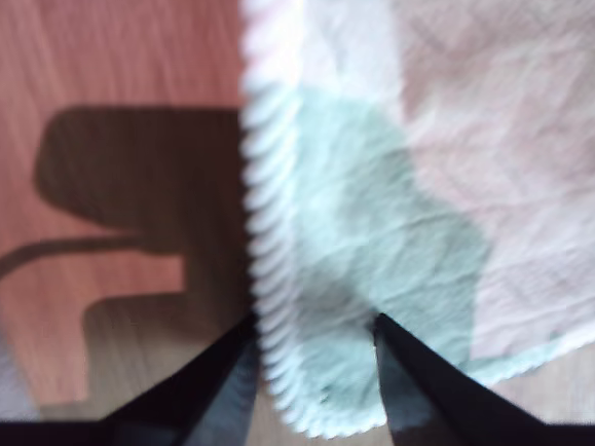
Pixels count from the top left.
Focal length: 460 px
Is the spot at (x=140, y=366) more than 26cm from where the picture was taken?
No
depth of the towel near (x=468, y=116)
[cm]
12.9cm
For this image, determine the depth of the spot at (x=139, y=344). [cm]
12.5cm
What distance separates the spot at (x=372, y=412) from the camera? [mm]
147mm
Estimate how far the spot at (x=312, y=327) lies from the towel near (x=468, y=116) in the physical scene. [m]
0.073m
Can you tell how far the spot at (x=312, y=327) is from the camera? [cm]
13.1cm
